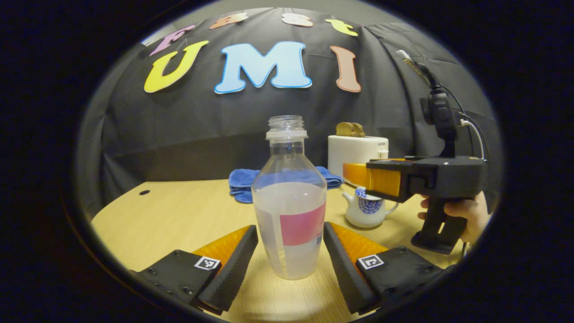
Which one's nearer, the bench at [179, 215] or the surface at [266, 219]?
That would be the surface at [266, 219].
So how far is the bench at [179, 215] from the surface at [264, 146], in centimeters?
approx 37.4 cm
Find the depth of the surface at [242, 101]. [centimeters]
It's about 44.3 cm away.
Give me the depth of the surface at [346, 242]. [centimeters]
The surface at [346, 242] sits about 9.7 cm away.
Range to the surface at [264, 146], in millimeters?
495 mm.
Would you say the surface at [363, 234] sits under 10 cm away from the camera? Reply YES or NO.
NO.
